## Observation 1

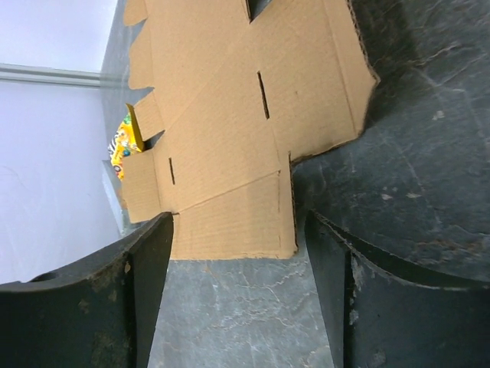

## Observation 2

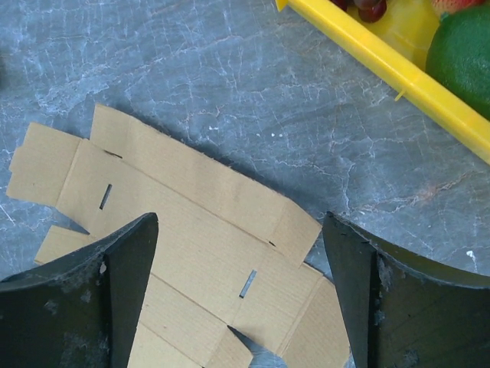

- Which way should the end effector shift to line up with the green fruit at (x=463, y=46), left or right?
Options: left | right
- right
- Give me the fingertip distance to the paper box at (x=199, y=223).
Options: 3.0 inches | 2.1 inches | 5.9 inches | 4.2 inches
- 5.9 inches
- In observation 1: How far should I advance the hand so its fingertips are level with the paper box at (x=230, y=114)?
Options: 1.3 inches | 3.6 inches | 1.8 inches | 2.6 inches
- 3.6 inches
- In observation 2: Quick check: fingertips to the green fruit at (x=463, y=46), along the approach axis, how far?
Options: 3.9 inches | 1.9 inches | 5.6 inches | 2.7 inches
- 3.9 inches
